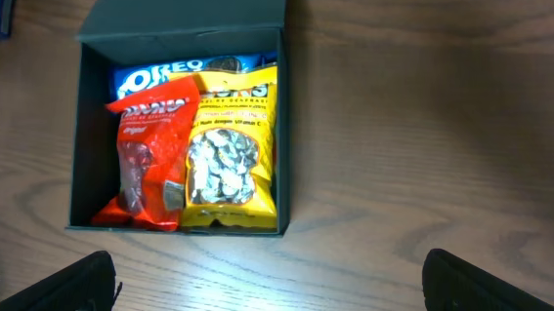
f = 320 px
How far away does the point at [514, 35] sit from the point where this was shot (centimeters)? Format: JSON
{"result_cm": 33.5}
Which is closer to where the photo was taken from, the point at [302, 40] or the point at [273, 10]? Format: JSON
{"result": "point at [273, 10]"}
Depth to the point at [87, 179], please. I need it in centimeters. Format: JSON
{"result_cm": 30.4}
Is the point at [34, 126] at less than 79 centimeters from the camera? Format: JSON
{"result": true}
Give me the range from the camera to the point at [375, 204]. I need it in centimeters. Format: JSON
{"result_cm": 33.1}
